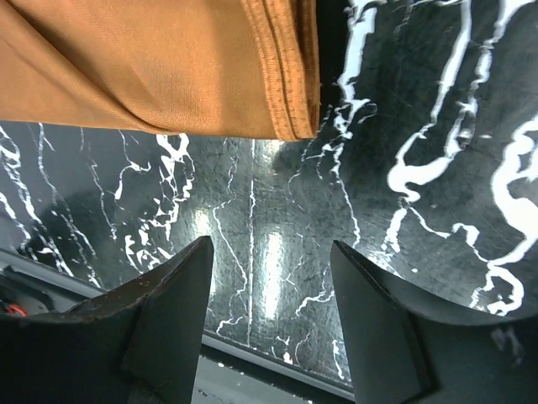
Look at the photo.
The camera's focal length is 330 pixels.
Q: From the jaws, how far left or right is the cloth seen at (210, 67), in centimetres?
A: Maybe 2.3 cm left.
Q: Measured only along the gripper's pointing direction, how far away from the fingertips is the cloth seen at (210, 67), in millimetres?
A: The cloth seen at (210, 67): 46 mm.
